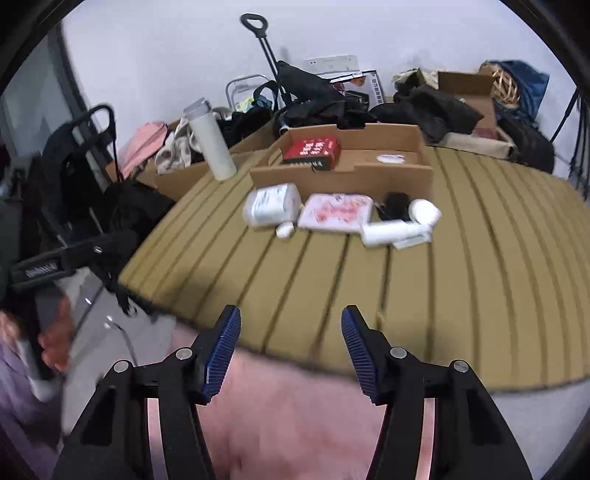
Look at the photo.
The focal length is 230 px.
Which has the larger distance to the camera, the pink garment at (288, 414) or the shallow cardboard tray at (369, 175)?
The shallow cardboard tray.
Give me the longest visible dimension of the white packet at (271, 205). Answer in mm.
Around 92 mm.
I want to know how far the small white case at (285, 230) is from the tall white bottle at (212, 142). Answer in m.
Around 0.321 m.
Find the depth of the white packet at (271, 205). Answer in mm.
Around 330 mm.
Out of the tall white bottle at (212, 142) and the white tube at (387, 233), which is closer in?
The white tube.
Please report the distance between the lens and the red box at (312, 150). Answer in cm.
Around 45.7 cm.
